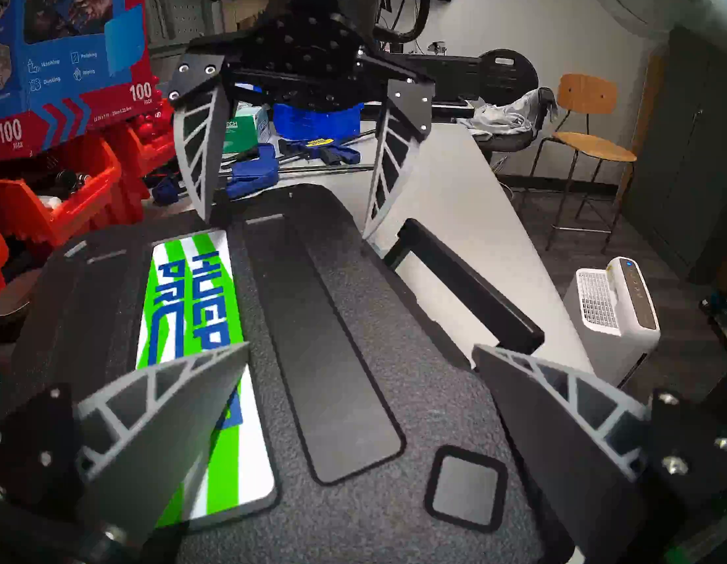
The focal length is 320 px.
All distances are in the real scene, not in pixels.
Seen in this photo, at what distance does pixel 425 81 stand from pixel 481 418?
171mm

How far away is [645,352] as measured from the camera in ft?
2.756

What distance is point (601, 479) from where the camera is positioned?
53mm

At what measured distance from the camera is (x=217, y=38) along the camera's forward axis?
0.507ft

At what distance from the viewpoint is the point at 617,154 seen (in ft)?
5.057

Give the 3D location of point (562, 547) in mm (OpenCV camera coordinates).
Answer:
(50, 68, 67)

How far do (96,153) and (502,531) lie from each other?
40.6cm

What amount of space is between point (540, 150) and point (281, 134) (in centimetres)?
223.1

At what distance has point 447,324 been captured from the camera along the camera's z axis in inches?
10.93

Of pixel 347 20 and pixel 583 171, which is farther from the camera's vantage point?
pixel 583 171

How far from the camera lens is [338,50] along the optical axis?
15.9 centimetres

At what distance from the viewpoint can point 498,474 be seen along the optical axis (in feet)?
0.270

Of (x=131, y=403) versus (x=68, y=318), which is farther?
(x=68, y=318)

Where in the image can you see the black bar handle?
(466, 277)

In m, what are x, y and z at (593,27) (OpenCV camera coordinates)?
(1.601, -1.745, 1.727)

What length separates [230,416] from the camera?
0.319ft

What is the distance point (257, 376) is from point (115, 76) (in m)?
0.344

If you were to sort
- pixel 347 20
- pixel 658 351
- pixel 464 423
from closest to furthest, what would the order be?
pixel 464 423 < pixel 347 20 < pixel 658 351
